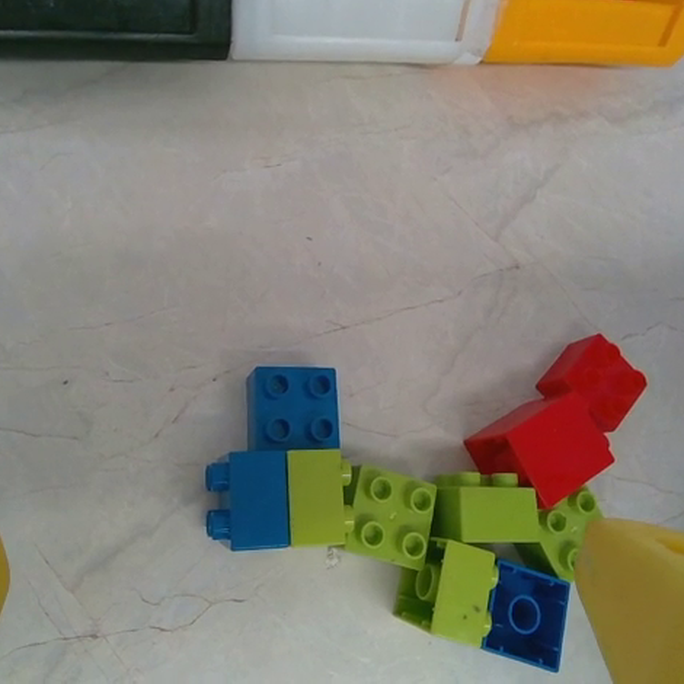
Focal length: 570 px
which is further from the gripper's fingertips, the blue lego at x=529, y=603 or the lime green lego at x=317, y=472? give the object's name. The blue lego
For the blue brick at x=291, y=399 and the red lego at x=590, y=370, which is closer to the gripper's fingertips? The blue brick
